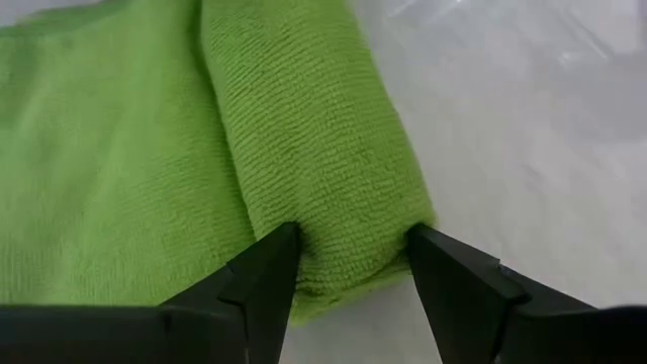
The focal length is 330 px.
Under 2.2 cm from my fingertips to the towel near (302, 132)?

No.

